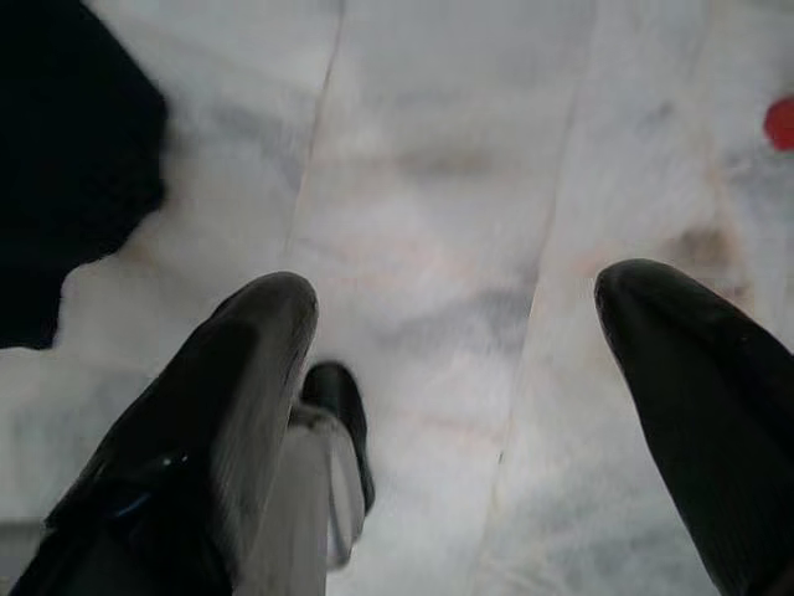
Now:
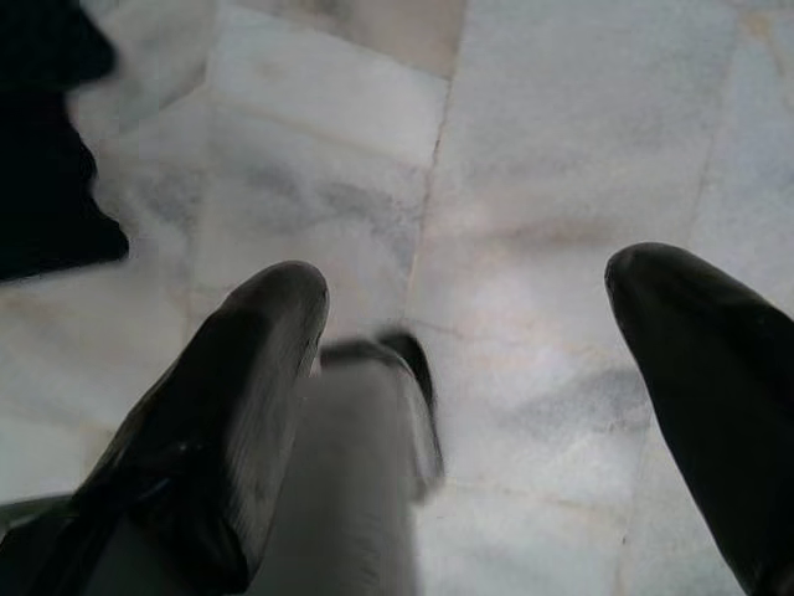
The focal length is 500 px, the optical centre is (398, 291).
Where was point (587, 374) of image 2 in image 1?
[467, 297]
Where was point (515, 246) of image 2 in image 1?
[399, 172]
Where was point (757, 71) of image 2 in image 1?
[618, 22]
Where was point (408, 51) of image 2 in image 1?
out of view
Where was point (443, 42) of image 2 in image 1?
out of view
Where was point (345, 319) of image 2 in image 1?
[231, 238]
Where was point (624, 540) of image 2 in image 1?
[501, 457]
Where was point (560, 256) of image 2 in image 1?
[441, 183]
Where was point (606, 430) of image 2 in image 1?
[483, 350]
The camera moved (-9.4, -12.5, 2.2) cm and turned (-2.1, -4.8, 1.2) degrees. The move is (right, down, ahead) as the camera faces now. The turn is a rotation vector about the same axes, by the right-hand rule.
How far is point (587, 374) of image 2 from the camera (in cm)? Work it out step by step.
In image 1: (467, 297)
Lens distortion: small
Corrected for the turn = (467, 297) rotated by (2.1, 4.8, -1.2) degrees = (510, 277)
Shift in y = 277 - 374 = -97 px
Pixels from centre = 277 - 291 = -14 px
Depth = (focal length * move down - pixels from centre * move ahead) / shift = (500 * (-12.5) - (-14) * 2.2) / (-97) = (-6250 - (-30.8)) / (-97) = -6219.2 / (-97) = 64.1 cm
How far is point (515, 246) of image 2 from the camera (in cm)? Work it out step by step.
In image 1: (399, 172)
Lens distortion: small
Corrected for the turn = (399, 172) rotated by (2.1, 4.8, -1.2) degrees = (438, 152)
Shift in y = 152 - 246 = -94 px
Pixels from centre = 152 - 291 = -139 px
Depth = (focal length * move down - pixels from centre * move ahead) / shift = (500 * (-12.5) - (-139) * 2.2) / (-94) = (-6250 - (-305.8)) / (-94) = -5944.2 / (-94) = 63.2 cm
